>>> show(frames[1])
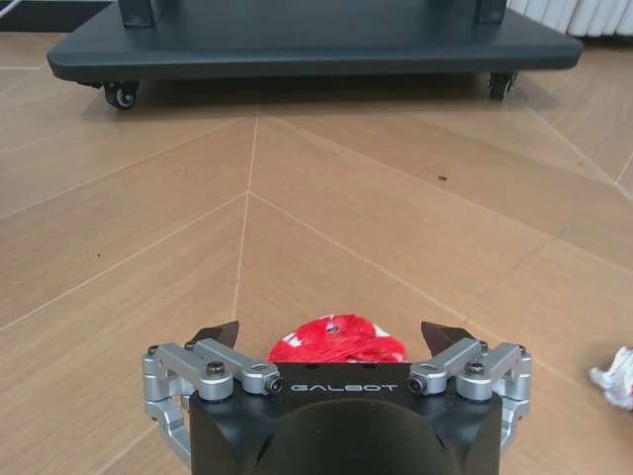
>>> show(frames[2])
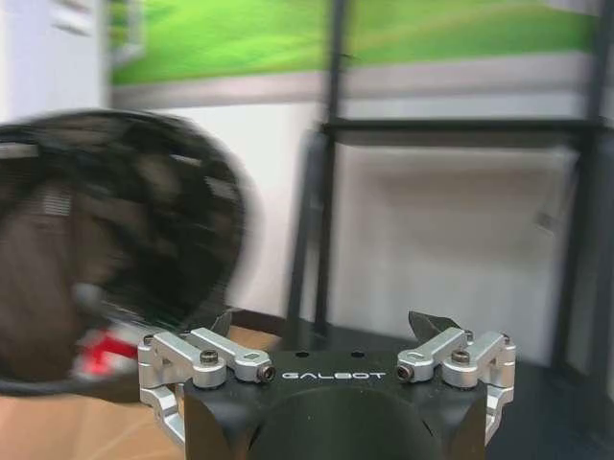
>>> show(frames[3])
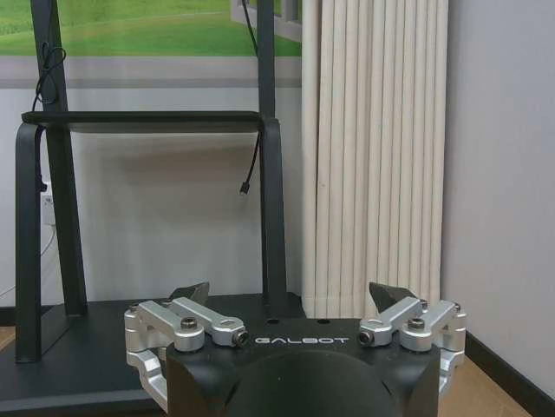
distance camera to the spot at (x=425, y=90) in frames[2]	36in
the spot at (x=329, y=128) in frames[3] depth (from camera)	34in
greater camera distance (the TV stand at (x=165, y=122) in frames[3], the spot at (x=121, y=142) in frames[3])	the spot at (x=121, y=142) in frames[3]
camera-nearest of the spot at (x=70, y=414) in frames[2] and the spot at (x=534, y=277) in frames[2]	the spot at (x=70, y=414) in frames[2]
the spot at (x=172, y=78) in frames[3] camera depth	38in
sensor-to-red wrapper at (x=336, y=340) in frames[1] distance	9in
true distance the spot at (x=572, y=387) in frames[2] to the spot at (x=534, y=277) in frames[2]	10in
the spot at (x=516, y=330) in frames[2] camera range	35in
